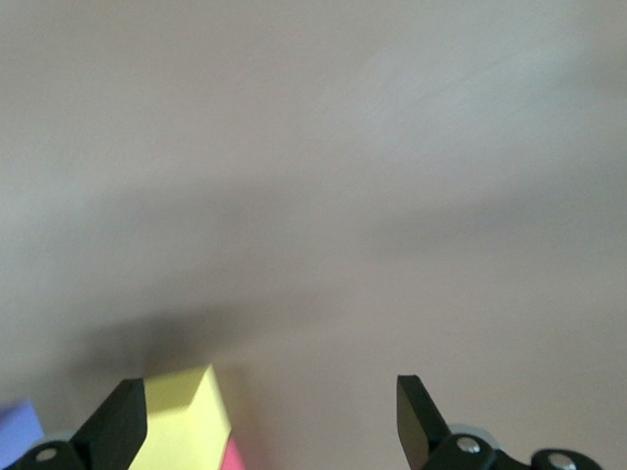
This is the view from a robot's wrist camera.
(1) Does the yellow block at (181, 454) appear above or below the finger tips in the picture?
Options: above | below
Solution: below
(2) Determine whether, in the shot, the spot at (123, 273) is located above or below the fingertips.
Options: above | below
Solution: above
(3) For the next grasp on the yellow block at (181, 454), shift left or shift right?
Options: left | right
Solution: left
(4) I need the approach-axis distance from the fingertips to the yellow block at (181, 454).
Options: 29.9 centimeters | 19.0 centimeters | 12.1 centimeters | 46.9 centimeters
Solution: 12.1 centimeters
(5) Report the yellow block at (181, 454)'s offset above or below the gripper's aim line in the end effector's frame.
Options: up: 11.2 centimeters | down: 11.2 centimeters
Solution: down: 11.2 centimeters
